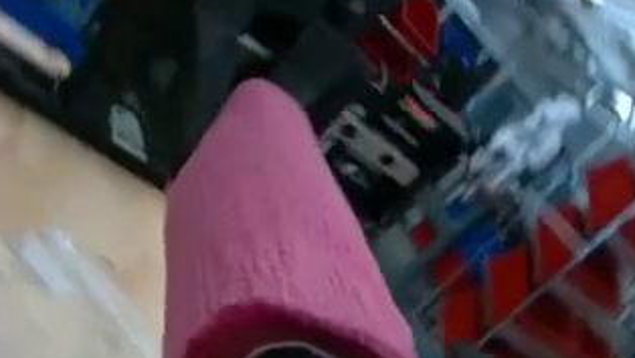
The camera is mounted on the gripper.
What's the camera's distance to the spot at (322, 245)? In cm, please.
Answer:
11.3 cm
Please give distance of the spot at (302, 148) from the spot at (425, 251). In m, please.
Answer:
3.668 m
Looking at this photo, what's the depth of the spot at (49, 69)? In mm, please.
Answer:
655 mm
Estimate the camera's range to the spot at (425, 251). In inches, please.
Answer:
147.2 in
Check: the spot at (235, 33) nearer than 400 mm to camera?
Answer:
yes
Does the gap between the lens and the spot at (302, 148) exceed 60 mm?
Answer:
yes
